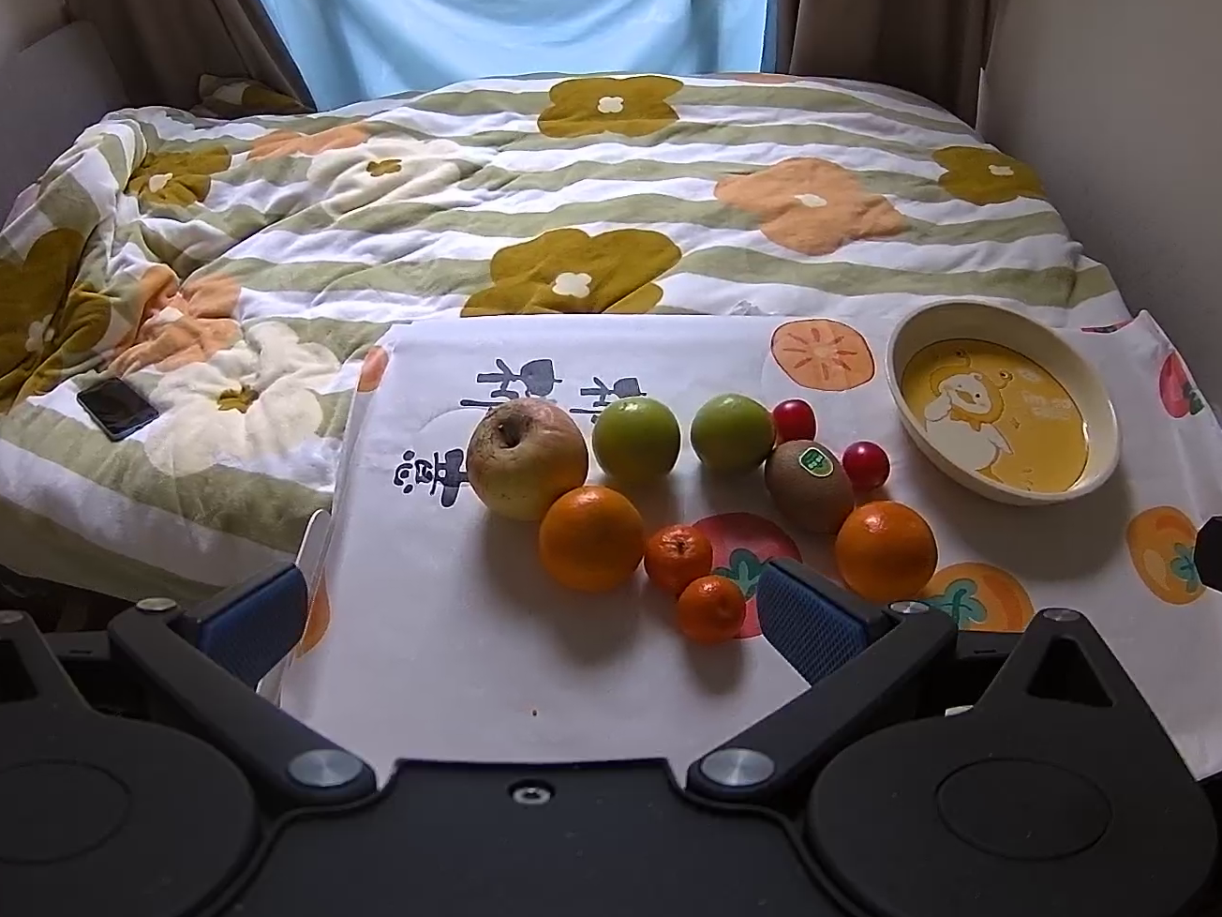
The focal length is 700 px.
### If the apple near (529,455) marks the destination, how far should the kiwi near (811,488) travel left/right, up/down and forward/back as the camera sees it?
16.7 cm left; 2.1 cm up; 0.7 cm forward

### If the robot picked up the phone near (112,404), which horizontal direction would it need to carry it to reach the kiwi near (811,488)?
Right

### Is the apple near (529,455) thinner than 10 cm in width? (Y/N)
Y

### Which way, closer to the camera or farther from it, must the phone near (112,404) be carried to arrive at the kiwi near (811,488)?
Closer

